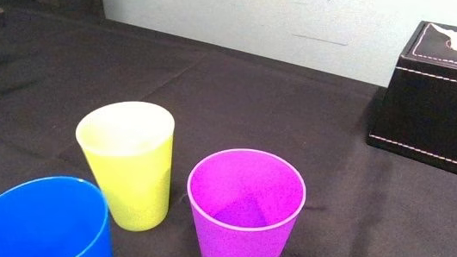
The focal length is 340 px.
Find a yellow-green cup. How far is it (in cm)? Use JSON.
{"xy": [128, 163], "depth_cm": 20.6}
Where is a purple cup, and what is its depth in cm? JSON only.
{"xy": [245, 215], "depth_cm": 23.7}
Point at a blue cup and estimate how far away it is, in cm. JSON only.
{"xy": [41, 253], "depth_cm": 20.7}
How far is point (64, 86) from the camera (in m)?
0.44
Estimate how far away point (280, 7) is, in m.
0.74
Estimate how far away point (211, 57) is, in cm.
52.0
